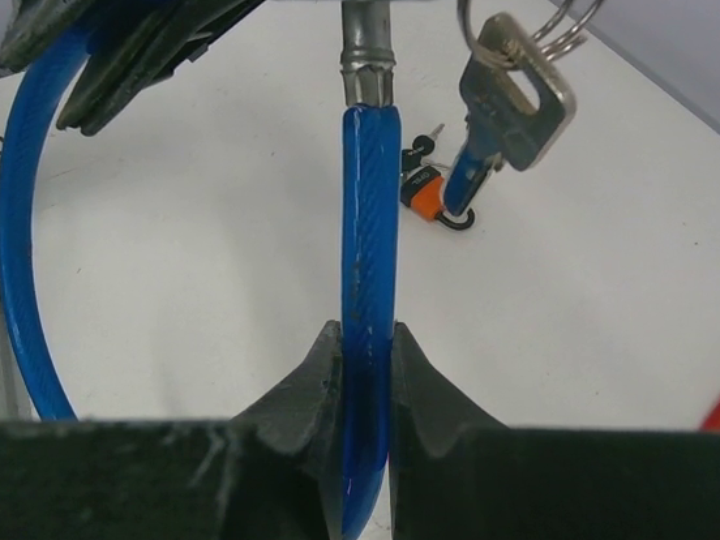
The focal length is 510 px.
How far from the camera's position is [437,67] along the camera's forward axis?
0.606m

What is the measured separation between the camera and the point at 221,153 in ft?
1.796

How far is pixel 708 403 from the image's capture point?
14.80 inches

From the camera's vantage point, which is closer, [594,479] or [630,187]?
[594,479]

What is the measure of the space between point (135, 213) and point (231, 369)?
206 millimetres

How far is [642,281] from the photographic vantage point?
436mm

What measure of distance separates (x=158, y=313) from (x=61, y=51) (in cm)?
31.9

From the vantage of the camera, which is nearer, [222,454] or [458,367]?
[222,454]

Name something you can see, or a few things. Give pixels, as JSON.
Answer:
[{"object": "silver key", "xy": [509, 101]}, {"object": "small orange padlock", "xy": [431, 192]}, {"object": "cable", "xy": [365, 218]}]

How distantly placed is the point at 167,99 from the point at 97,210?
6.65 inches

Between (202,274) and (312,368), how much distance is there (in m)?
0.385

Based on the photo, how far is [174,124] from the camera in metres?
0.577

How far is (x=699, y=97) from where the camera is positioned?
56.2 centimetres

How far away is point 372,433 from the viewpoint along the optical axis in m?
0.118

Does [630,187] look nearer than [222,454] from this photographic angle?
No

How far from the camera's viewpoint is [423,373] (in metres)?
0.101

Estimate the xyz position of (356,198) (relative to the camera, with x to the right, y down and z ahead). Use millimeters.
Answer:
(-1, -14, 104)

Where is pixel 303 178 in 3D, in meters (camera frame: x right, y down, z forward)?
(-0.058, -0.094, 0.522)
